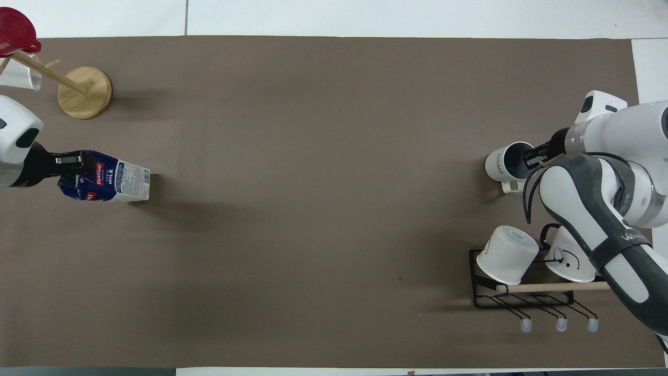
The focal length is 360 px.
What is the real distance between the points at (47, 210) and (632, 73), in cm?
145.9
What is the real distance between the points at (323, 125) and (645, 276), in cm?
65.8
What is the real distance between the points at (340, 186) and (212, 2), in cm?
57.6
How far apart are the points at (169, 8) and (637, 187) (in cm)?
104.0
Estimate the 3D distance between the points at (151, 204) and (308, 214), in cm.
37.3
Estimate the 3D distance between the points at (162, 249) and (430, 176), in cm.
65.6
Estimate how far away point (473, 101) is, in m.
0.881
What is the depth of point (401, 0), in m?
0.916
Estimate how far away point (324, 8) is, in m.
0.914
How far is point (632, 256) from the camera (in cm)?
40.6
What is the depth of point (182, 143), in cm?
86.9
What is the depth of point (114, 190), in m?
0.713
